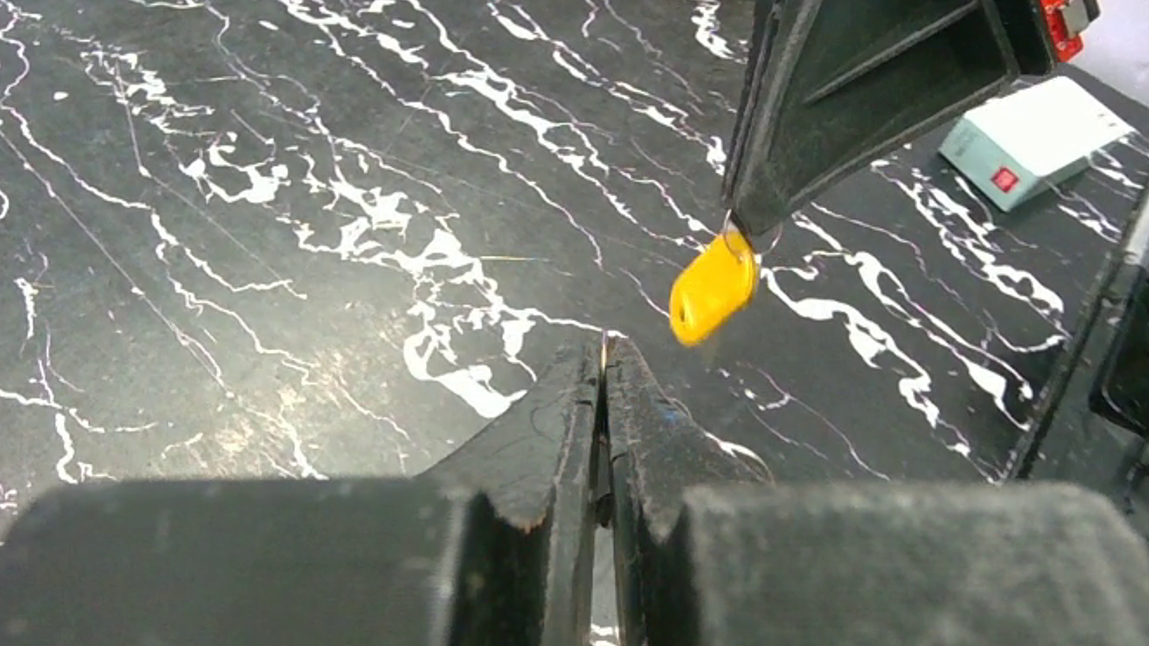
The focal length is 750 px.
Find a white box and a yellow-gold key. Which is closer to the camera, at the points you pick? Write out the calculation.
White box: pixel (1023, 142), depth ≈ 42.9 cm
Yellow-gold key: pixel (716, 281), depth ≈ 22.0 cm
Compare the depths: 22.0 < 42.9
Answer: yellow-gold key
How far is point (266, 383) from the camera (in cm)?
26.9
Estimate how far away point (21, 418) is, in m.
0.243
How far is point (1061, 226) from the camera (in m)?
0.441
